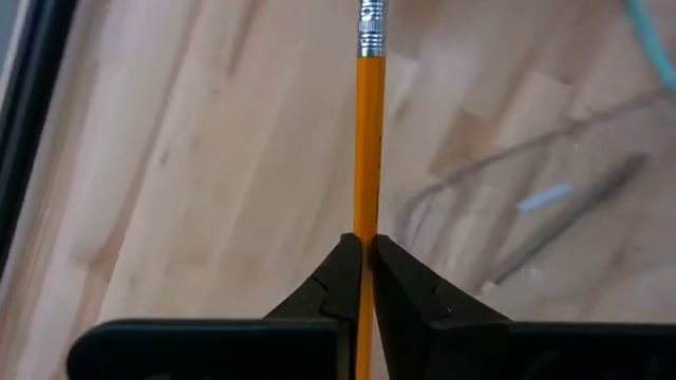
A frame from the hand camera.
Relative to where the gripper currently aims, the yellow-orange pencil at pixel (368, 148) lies 0.3 cm left and 3.5 cm up.
